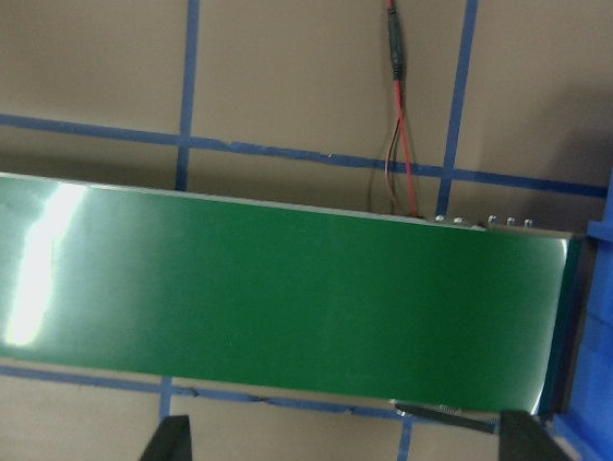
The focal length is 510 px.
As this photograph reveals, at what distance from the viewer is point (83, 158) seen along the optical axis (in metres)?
0.471

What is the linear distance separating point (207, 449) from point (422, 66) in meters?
0.436

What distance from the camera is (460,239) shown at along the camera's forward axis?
408mm

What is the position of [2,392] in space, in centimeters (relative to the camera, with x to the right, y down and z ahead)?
(-31.4, 16.8, 51.9)

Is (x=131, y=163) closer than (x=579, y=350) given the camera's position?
No

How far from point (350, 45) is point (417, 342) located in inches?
10.37

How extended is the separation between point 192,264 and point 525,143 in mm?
316

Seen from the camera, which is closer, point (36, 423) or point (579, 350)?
point (579, 350)

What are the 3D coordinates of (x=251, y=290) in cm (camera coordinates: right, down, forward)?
(-4.5, 4.9, 41.7)

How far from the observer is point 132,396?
51.9 cm

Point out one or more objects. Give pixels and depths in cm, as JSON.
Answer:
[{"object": "green conveyor belt", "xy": [260, 295], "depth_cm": 41.7}]

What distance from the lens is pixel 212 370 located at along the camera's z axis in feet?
1.390

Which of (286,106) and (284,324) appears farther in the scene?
(286,106)

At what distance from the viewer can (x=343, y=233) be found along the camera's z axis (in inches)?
16.06

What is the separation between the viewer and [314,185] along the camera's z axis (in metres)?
0.473

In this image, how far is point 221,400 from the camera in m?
0.518

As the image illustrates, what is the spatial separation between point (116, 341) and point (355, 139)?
0.273 meters

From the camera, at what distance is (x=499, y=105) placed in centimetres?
46.0
